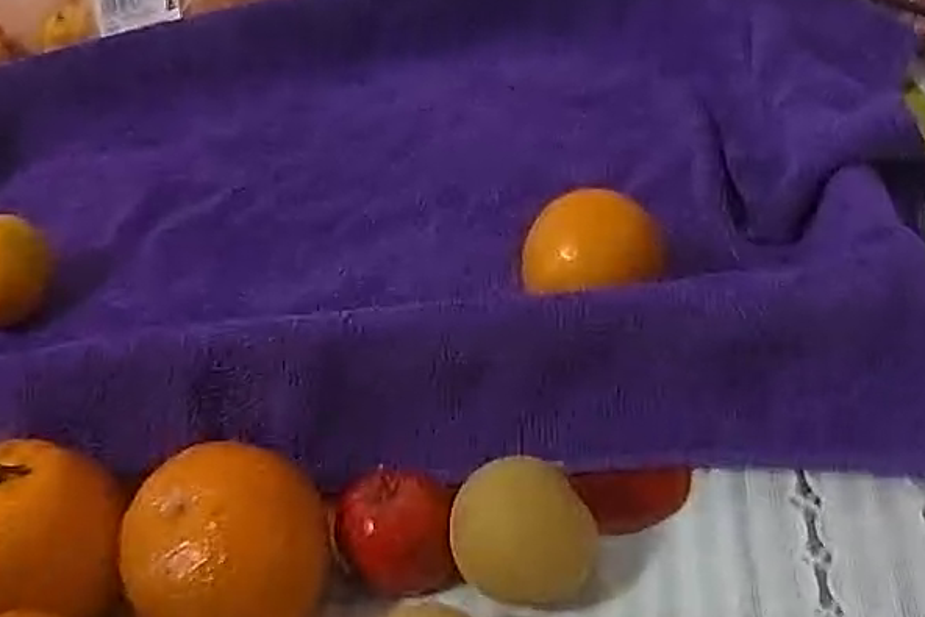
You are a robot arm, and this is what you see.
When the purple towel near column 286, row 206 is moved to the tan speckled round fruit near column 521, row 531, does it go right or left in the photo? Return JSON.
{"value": "right"}

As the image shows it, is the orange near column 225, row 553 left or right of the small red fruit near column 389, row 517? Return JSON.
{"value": "left"}

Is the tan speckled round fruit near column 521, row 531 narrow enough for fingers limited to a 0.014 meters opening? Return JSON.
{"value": false}

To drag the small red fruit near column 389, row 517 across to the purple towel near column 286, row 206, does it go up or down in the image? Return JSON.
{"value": "up"}

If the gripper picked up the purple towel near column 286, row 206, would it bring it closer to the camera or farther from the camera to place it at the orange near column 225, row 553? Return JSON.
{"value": "closer"}

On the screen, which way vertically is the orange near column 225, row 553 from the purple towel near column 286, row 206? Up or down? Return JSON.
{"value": "down"}

